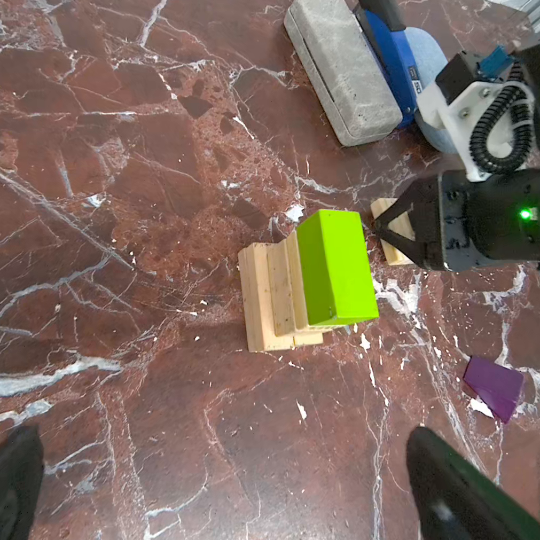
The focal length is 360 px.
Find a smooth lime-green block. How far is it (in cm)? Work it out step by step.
Pixel: (331, 238)
Edge pixels: (326, 210), (344, 324)
Size in pixels = sqrt((344 - 326)^2 + (324 - 210)^2) = 115 px
Physical size: about 6.2 cm
Distance from the camera = focal length * physical size / size in pixels = 360 * 6.2 / 115 = 19.4 cm
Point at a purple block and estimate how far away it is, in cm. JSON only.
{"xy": [495, 381], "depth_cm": 33.1}
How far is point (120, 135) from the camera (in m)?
0.299
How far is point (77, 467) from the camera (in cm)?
22.0
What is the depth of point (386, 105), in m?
0.373
